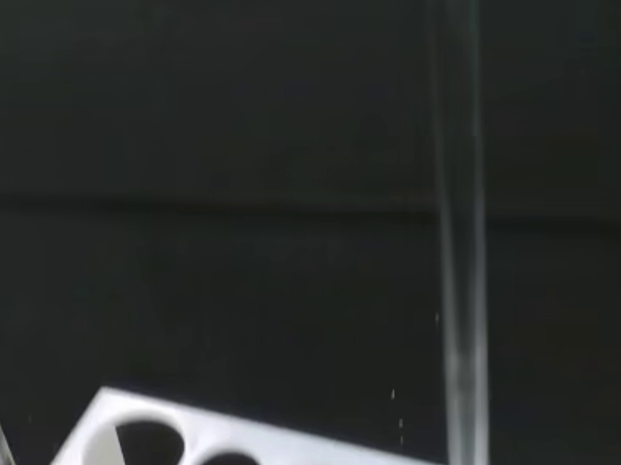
What distance is the surface at (x=193, y=35) from the camera at? Use cm. Digits only. 70.8
is the surface at (x=107, y=55) closer than 30 cm to the camera no
Please tell me the depth of the surface at (x=289, y=76) as seen from the camera. Use cm. Digits only. 65.5
Which one is closer up, the surface at (x=457, y=291) or the surface at (x=189, y=115)? surface at (x=457, y=291)
the surface at (x=248, y=64) further than 40 cm from cam yes
